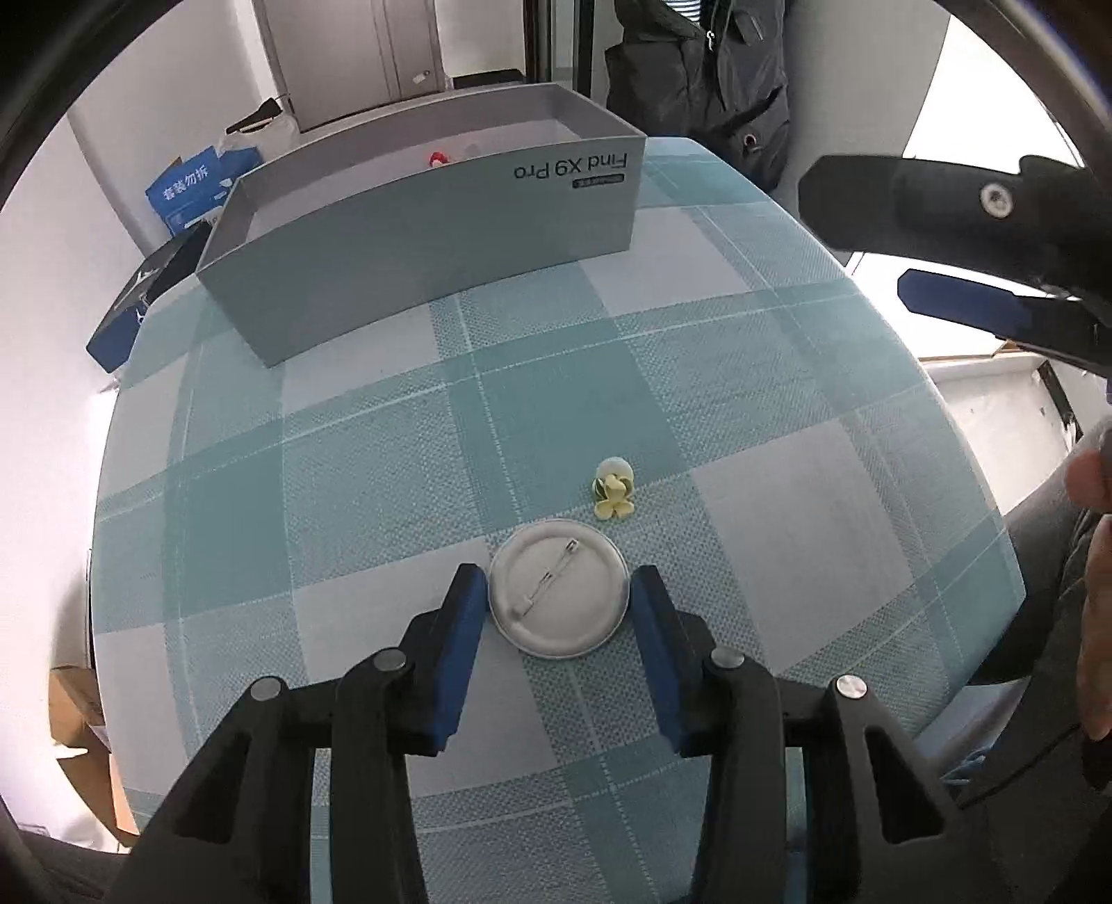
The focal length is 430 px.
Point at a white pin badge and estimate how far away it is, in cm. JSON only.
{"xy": [556, 598], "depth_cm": 11.9}
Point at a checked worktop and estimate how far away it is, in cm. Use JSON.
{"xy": [389, 417], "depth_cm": 14.7}
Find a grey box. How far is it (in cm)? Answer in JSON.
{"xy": [431, 229], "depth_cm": 13.7}
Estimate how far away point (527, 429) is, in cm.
14.5
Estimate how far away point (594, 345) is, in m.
0.16
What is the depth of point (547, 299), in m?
0.17
